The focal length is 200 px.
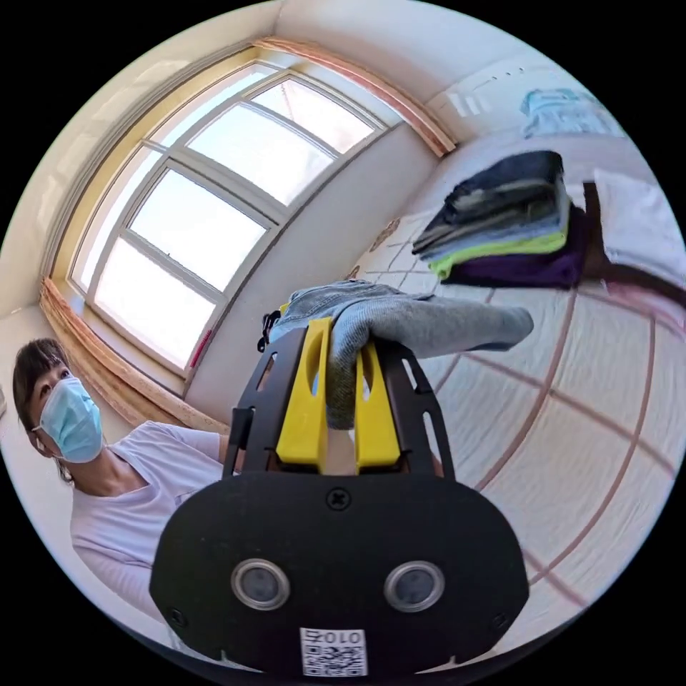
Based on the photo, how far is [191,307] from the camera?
4.087 ft

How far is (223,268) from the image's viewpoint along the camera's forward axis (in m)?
1.248

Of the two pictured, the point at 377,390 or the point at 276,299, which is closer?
the point at 377,390

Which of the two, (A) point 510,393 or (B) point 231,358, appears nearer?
(A) point 510,393

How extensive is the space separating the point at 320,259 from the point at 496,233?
112.8 cm

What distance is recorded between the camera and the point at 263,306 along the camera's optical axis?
49.36 inches

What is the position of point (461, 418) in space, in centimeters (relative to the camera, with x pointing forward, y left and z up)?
(29.5, -19.8, -11.5)

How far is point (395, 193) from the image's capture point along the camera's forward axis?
119.5cm

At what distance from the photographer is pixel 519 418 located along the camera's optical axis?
0.217 meters

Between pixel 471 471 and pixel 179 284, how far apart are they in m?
1.842

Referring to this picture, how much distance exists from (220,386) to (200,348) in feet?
1.023

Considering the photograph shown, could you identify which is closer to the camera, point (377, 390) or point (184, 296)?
point (377, 390)

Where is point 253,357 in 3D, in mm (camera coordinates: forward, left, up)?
(1319, 637, -53)

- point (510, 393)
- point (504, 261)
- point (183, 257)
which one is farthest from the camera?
point (183, 257)

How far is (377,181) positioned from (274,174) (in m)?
0.794

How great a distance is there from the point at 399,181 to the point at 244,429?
5.774 feet

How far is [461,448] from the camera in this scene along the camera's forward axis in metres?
0.270

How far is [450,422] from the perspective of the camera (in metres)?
0.307

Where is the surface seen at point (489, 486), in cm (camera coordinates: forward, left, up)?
(20.8, -21.2, -20.1)

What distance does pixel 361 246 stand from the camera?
126.9 centimetres

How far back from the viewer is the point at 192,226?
1.070m

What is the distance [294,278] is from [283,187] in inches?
30.64

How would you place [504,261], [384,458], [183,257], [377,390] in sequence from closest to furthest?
[384,458] < [377,390] < [504,261] < [183,257]
